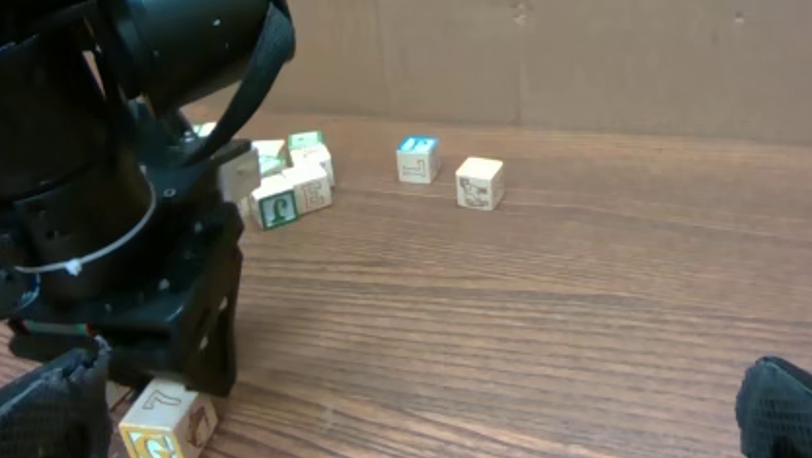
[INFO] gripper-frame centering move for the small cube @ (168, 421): 12.6 centimeters left, 16.2 centimeters down.
